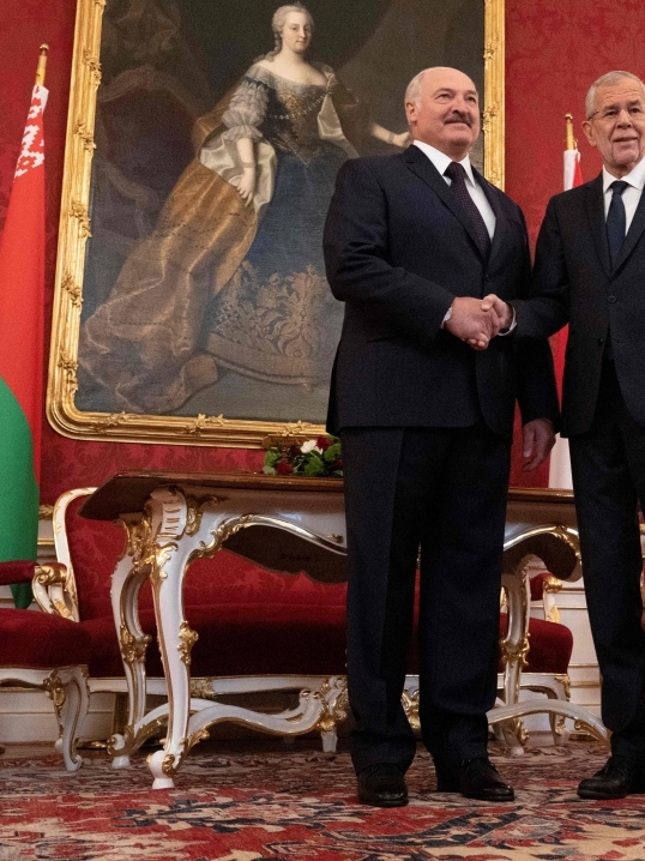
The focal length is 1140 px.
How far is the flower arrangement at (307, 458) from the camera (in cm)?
294.3
